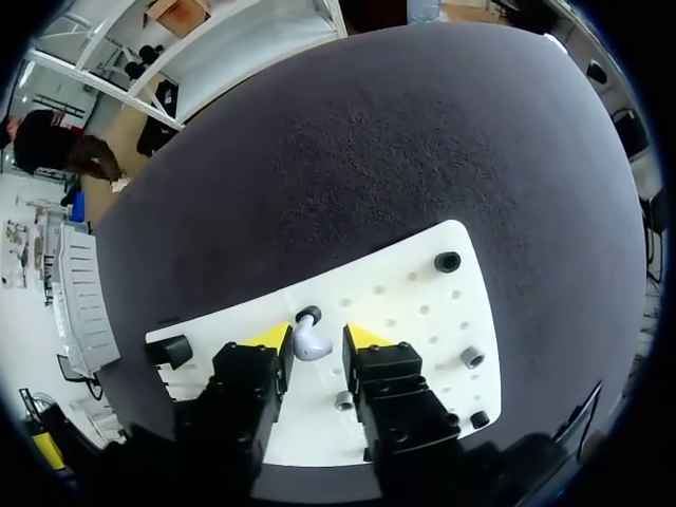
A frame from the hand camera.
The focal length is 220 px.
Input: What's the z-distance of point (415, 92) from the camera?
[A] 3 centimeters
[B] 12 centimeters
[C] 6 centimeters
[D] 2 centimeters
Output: B
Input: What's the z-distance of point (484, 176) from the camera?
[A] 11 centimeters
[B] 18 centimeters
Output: A
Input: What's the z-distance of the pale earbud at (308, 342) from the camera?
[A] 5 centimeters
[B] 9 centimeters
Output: B
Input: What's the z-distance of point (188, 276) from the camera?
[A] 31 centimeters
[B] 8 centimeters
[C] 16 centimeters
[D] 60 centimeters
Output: C
